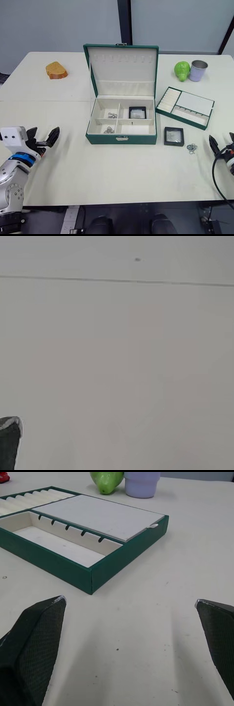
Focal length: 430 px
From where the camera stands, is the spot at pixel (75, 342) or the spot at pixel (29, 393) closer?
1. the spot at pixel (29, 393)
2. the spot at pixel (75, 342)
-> 1
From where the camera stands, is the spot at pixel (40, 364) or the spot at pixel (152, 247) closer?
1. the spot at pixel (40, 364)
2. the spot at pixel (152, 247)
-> 1
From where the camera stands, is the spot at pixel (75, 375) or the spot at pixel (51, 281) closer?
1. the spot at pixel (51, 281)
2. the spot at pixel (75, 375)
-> 2
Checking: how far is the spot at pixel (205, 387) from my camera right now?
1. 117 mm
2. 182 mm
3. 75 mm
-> 2
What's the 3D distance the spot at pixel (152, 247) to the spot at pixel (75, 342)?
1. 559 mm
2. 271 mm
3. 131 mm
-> 3
